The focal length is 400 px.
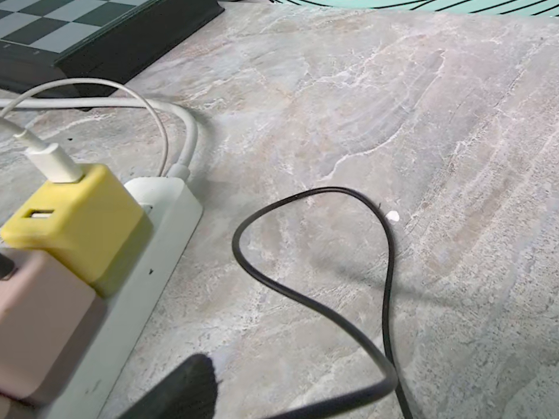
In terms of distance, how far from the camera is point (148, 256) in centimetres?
24.5

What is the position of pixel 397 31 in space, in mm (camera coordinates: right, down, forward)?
(110, -159, 351)

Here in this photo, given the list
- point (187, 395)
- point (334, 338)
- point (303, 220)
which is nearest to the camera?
point (187, 395)

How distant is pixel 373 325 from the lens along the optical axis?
0.655 ft

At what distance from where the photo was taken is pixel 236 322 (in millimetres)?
227

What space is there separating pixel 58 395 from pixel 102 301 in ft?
0.115

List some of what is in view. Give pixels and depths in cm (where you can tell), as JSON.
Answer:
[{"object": "power strip", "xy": [156, 252], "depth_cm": 25.0}, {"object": "pink charger", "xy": [2, 325], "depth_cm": 18.3}, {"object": "black cable", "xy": [387, 288]}, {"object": "yellow charger", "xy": [83, 215], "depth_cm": 21.2}]

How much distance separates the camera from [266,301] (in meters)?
0.228

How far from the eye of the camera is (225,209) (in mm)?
277

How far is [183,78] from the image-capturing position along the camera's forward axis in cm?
39.2

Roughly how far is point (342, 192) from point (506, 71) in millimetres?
169

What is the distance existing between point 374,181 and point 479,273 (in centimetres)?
8.7

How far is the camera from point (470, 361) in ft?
0.573

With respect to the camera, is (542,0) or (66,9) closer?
(542,0)

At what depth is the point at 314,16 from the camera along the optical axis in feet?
1.329

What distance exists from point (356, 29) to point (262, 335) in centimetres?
28.0

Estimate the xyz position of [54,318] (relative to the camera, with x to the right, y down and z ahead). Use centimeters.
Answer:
(-8.4, 3.8, 20.2)

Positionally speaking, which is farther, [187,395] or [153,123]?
[153,123]
